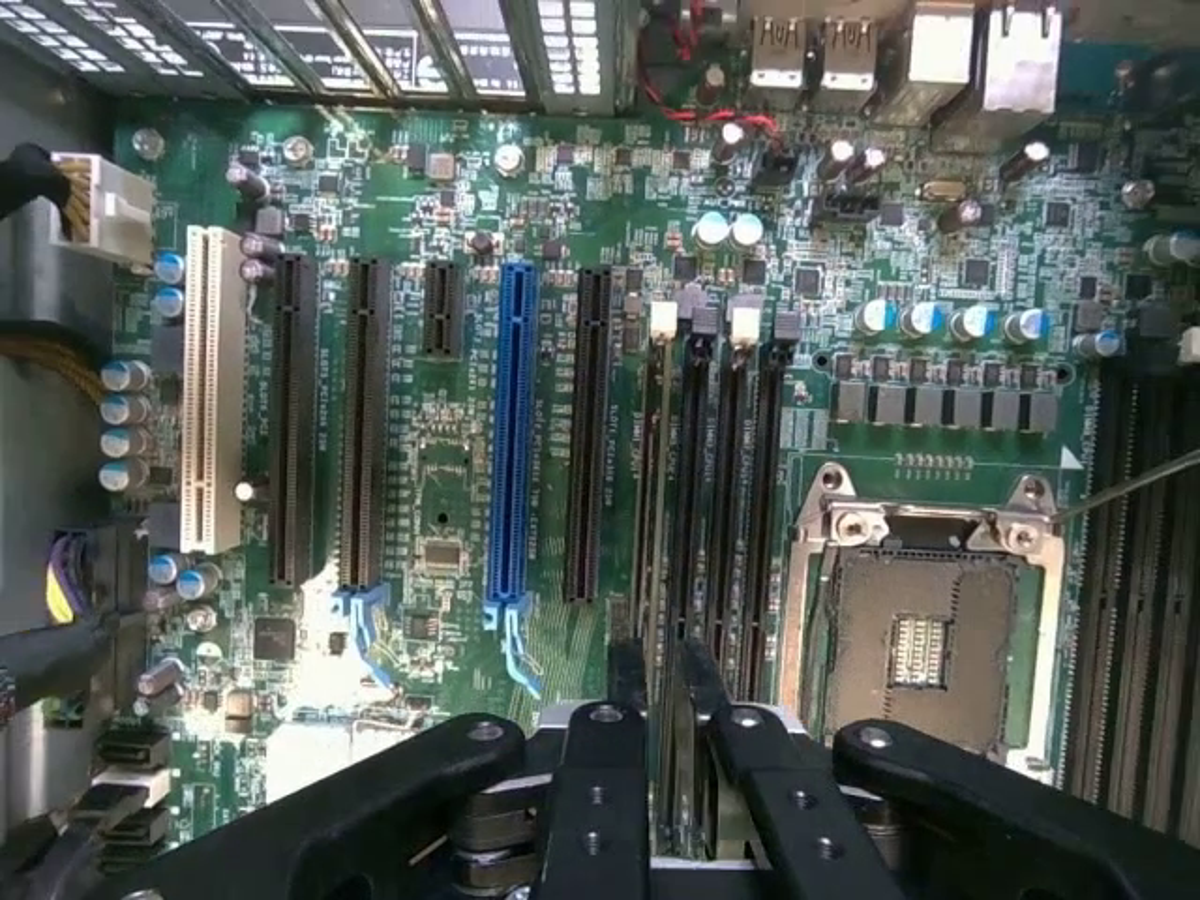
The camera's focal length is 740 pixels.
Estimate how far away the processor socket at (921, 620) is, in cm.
20.7
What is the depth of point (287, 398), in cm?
19.6
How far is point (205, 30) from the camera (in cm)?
16.6
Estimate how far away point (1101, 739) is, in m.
0.205
